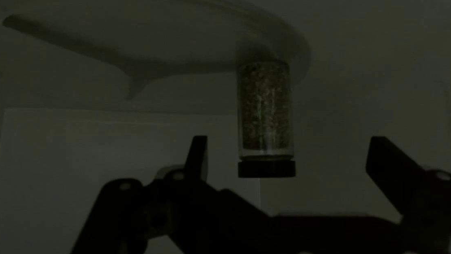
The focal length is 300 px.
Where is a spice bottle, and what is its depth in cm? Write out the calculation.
Position in the image: (266, 107)
Endpoints: (264, 61), (266, 176)
Apparent size = √((266 - 264)² + (176 - 61)²) = 115 px
Real size ≈ 8.4 cm
Distance from the camera = focal length × real size / apparent size = 300 × 8.4 / 115 = 21.9 cm
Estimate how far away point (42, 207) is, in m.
0.372
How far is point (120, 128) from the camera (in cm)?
41.6
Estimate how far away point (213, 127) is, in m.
0.452
